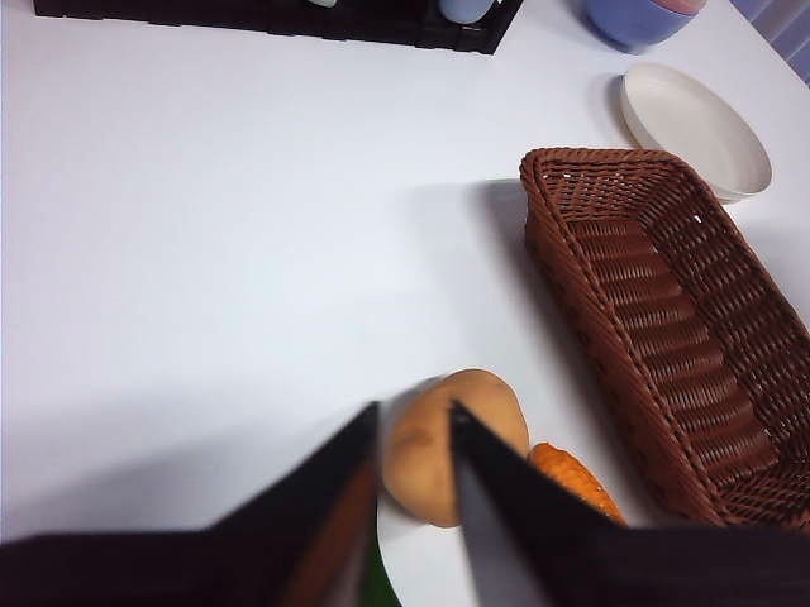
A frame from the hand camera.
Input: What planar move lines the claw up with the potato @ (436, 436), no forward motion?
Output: Right 1.0 cm; down 8.8 cm.
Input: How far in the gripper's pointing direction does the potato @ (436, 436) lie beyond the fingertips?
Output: ~12.6 cm.
